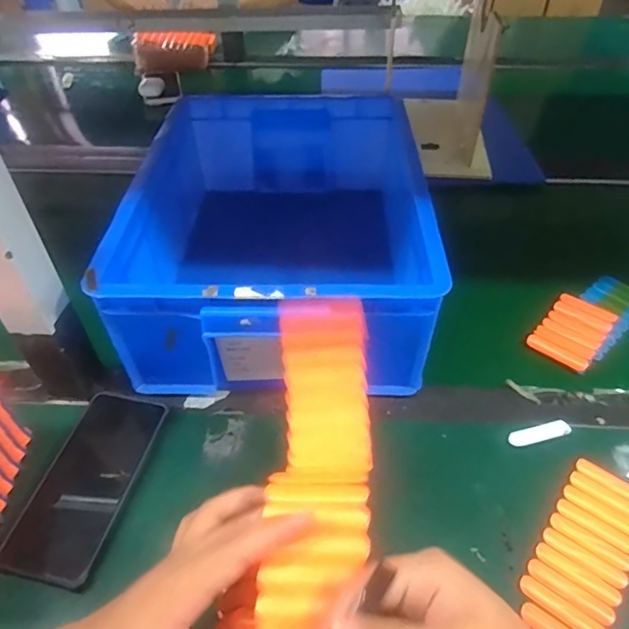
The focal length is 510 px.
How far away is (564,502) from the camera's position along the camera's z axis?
435mm

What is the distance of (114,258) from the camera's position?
45.6 centimetres

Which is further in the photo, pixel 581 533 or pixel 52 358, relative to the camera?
pixel 52 358

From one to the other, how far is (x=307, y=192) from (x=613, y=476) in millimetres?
537

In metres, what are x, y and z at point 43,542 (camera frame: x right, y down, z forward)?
(-0.264, 0.221, 0.497)

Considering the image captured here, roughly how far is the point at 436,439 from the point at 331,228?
40.7 centimetres

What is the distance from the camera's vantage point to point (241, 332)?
1.407 feet

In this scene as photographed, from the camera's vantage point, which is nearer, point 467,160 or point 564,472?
point 564,472

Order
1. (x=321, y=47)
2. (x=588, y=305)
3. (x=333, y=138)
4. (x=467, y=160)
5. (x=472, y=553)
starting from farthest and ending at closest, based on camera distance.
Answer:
(x=321, y=47) → (x=467, y=160) → (x=333, y=138) → (x=588, y=305) → (x=472, y=553)

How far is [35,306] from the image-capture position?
1.383 ft

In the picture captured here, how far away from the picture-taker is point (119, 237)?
46.5 centimetres

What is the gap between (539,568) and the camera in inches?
15.71

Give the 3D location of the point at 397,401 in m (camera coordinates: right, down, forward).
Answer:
(0.082, 0.086, 0.504)

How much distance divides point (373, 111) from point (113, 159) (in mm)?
490

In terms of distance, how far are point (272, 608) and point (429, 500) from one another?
0.653 ft

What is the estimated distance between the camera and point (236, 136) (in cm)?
72.9

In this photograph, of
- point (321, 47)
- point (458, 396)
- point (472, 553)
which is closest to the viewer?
point (472, 553)

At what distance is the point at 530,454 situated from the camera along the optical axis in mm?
464

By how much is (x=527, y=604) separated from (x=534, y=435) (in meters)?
0.148

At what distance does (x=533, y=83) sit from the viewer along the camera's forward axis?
1143mm

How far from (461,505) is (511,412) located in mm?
114

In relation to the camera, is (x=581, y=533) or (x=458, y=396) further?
(x=458, y=396)

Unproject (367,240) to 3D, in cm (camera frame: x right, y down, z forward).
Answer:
(8.1, -11.3, 78.1)
